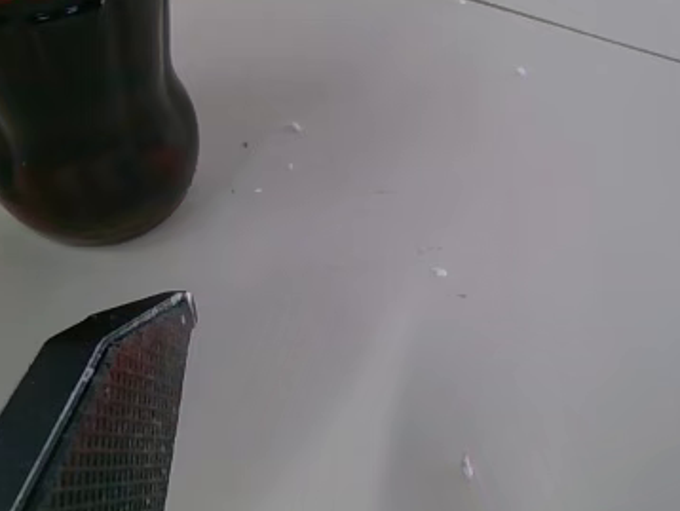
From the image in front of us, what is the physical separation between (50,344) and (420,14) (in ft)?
0.761

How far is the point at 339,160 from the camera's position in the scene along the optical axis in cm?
23.1

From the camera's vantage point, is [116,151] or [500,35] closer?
[116,151]

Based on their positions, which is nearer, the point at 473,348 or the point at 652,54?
the point at 473,348

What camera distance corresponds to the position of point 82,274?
20.2cm

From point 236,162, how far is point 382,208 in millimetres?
46

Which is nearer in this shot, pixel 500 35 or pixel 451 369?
pixel 451 369

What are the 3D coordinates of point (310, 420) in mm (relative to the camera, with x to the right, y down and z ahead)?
(-7, 40, 180)

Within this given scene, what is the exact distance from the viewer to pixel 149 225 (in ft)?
0.651

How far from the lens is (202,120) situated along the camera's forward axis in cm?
23.5

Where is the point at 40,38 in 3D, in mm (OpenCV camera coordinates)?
(-58, -42, 146)

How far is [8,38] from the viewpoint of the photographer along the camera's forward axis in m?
0.145

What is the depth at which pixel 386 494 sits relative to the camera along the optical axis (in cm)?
17.0

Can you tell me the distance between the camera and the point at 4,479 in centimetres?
6.0

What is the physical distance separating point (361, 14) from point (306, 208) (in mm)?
95

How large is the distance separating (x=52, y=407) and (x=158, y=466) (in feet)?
0.069

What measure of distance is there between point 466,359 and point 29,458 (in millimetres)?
144

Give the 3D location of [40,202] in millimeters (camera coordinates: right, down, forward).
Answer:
(-73, -13, 184)

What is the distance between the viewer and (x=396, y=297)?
0.667 feet

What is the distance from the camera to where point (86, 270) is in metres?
0.202
